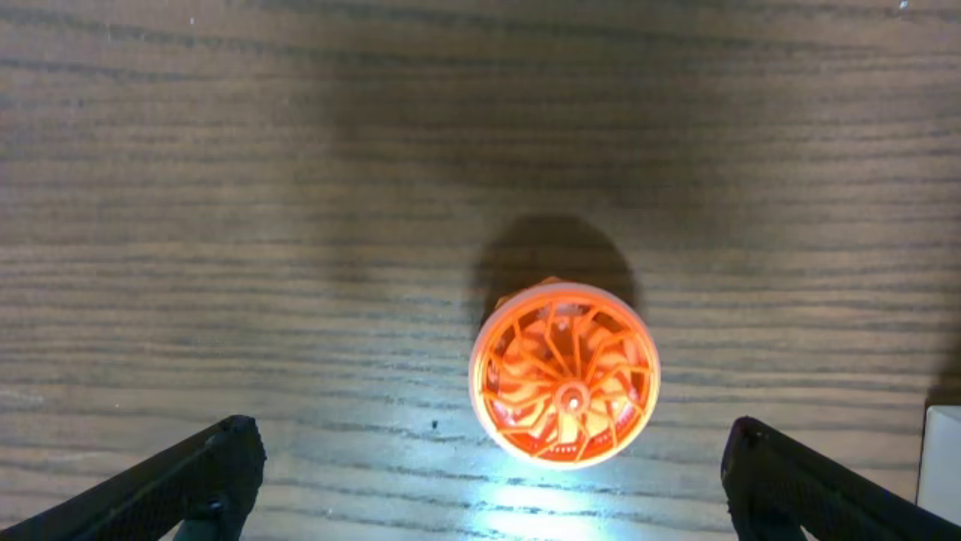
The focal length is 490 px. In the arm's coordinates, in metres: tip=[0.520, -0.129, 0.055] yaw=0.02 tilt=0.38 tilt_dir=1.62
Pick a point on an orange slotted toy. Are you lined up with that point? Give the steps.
Orange slotted toy: pixel (565, 368)
Where the gripper would land: (482, 386)
Error right in the picture ≈ 0.021 m
Error up in the picture ≈ 0.007 m
Picture right, in the arm's axes = (cos(yaw), sin(yaw)) = (cos(0.02), sin(0.02)) = (1.000, 0.020)
Picture up, in the arm's axes = (-sin(yaw), cos(yaw)) = (-0.020, 1.000)
Move = error right · picture right + error up · picture up = 0.021 · (1.000, 0.020) + 0.007 · (-0.020, 1.000) = (0.021, 0.007) m
Target = tip + move = (0.520, -0.129) + (0.021, 0.007) = (0.541, -0.122) m
Length of the move = √(0.021² + 0.007²) = 0.022 m
Lined up (within 0.02 m)? 0.022 ≥ 0.02, so no
